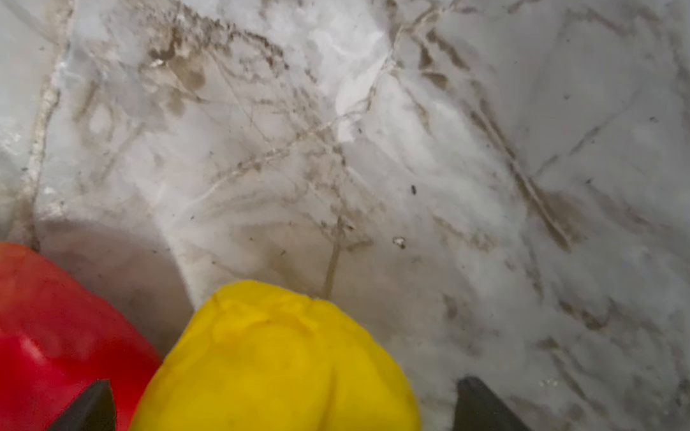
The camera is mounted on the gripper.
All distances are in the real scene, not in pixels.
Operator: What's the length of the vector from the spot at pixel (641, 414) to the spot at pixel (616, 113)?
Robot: Somewhere around 90 millimetres.
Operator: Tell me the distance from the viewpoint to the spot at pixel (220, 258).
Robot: 133 millimetres or so.
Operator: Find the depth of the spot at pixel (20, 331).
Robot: Around 88 millimetres.
